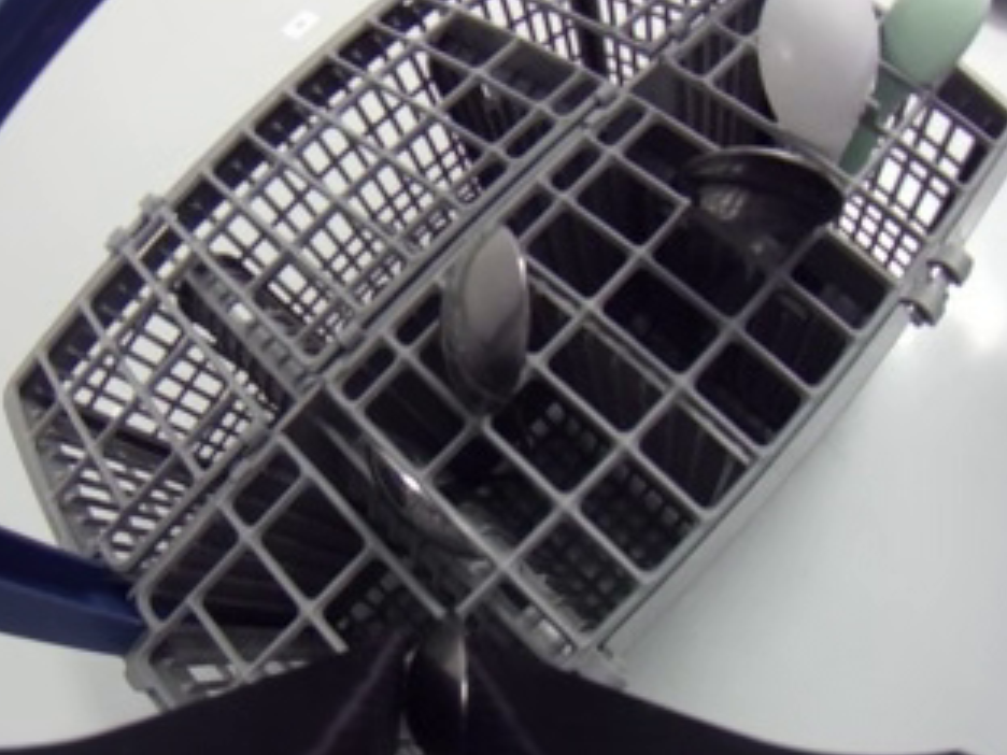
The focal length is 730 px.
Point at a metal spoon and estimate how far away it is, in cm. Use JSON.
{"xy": [482, 304], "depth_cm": 11.0}
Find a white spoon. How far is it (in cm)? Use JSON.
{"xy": [818, 33], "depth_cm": 9.8}
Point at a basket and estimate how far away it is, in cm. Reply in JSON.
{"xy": [721, 424], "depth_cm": 11.5}
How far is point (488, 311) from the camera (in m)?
0.110
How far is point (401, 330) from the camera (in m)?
0.137
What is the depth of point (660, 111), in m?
0.131
